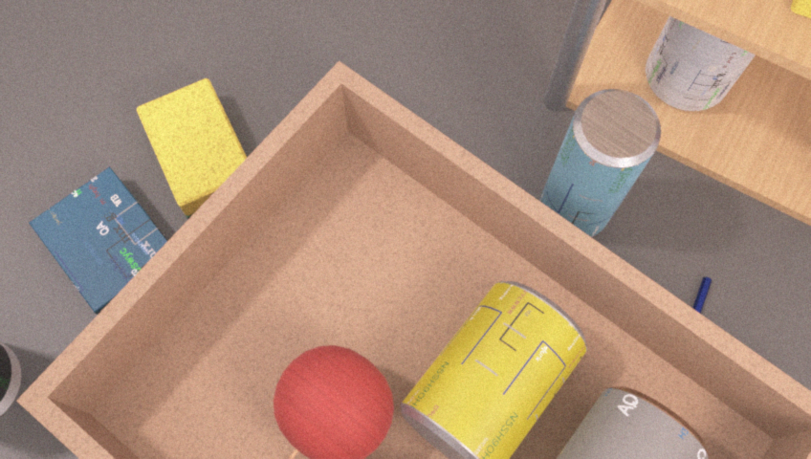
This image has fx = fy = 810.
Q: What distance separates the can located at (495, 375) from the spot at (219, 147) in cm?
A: 26.3 cm
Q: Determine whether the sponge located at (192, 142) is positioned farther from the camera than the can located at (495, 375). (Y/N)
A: Y
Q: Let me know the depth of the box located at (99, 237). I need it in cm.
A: 57.7 cm
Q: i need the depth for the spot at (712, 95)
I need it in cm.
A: 60.5 cm
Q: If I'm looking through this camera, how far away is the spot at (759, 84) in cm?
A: 64.0 cm
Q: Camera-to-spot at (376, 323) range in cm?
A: 57.8 cm
